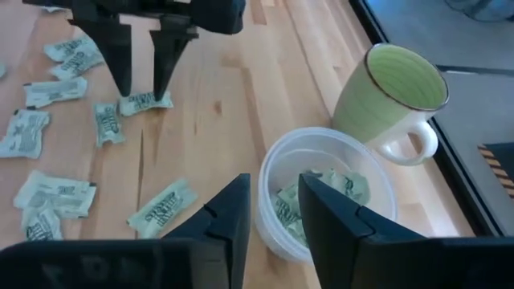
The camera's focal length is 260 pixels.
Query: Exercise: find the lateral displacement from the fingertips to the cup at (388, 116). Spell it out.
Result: eleven centimetres to the right
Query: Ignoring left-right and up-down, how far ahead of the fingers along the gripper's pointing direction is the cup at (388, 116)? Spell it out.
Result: fourteen centimetres
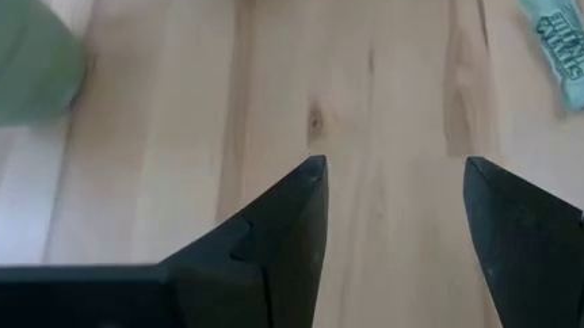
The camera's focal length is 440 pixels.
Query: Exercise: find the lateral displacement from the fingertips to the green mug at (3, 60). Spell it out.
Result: seventeen centimetres to the left
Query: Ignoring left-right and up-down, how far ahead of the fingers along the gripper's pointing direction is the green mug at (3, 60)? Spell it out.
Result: nine centimetres
